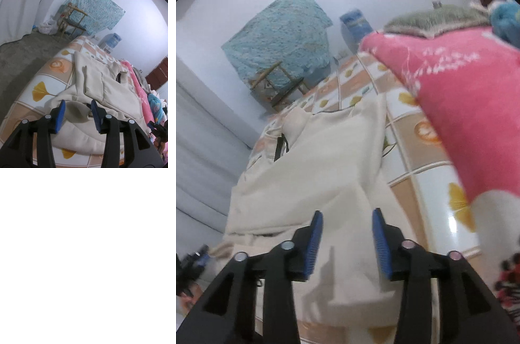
**Question:** How far from the camera would you say the bare floor at (13, 62) is?
A) 57.1 cm
B) 131.5 cm
C) 199.5 cm
D) 86.6 cm
**Answer:** A) 57.1 cm

**Question:** How far from the camera would you say the cream garment at (98, 82) is?
A) 25.6 cm
B) 48.3 cm
C) 13.6 cm
**Answer:** A) 25.6 cm

**Question:** How far from the camera would you say the wooden chair at (72, 24) is?
A) 220.5 cm
B) 105.3 cm
**Answer:** B) 105.3 cm

